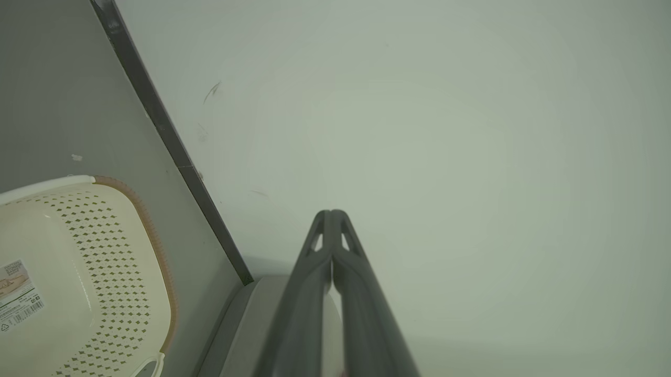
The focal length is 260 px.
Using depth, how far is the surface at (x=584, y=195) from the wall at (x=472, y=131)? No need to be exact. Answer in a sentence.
distance from the surface at (x=584, y=195) to the wall at (x=472, y=131) is roughly 0.29 m
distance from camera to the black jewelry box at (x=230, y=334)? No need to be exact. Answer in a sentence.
I can't answer that: there isn't a black jewelry box in the photo.
